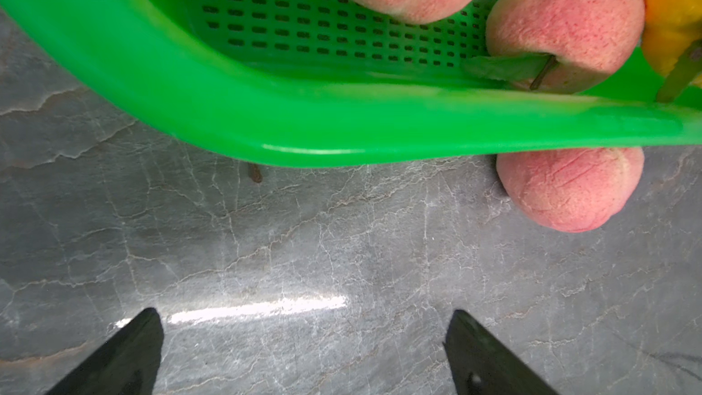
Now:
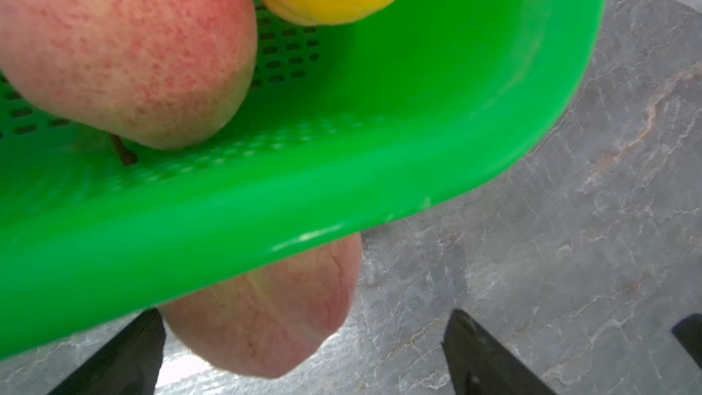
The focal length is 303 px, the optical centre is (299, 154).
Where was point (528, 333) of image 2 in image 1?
[604, 283]
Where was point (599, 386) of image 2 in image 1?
[627, 330]
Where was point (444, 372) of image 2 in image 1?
[567, 292]
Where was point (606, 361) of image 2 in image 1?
[633, 316]
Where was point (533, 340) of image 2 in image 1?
[606, 289]
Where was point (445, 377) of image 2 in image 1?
[567, 295]
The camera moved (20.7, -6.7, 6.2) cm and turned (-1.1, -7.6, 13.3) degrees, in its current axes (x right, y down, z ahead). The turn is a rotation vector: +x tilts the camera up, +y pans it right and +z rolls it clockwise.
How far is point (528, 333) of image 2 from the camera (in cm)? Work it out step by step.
Match in image 1: (604, 283)
Lens distortion: small, but non-square pixels can throw off triangulation
Estimated depth ≈ 18.6 cm
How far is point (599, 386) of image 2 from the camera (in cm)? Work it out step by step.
Match in image 1: (627, 330)
Lens distortion: small, but non-square pixels can throw off triangulation
Estimated depth ≈ 20.1 cm
